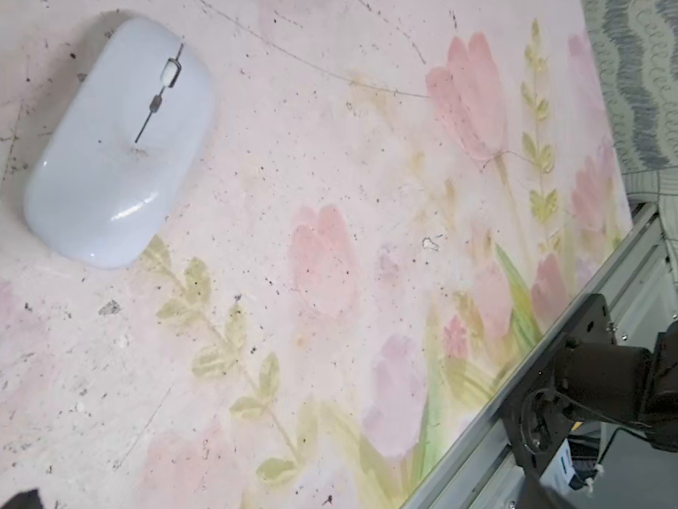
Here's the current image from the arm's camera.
Question: Along the viewing direction, how far away is the white mouse at column 106, row 178?
Answer: 8.1 inches

Question: What does the white mouse at column 106, row 178 measure lengthwise?
Answer: 4.2 inches

